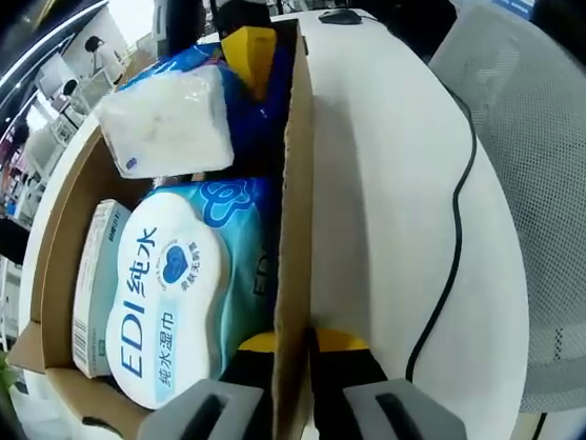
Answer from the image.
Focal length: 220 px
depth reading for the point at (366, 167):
0.16 m
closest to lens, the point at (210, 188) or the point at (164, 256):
The point at (164, 256)
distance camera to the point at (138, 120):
0.08 m
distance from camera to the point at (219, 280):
0.08 m
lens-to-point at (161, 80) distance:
0.07 m
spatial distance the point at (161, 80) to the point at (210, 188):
0.06 m
